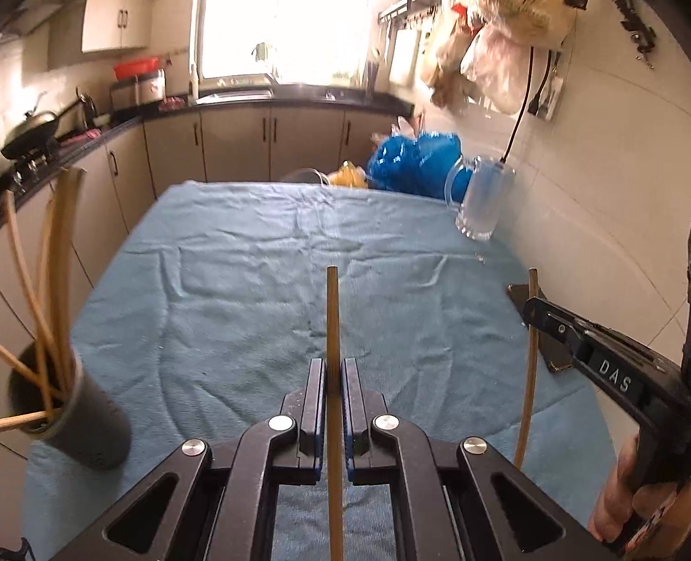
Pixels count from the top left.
Please tell me the depth of pixel (x=452, y=470) as seen from the camera.

59 millimeters.

Pixel (x=451, y=96) — depth?

851 millimeters.

Nearer to camera: the blue cloth at (x=253, y=280), or pixel (x=226, y=66)?

The blue cloth at (x=253, y=280).

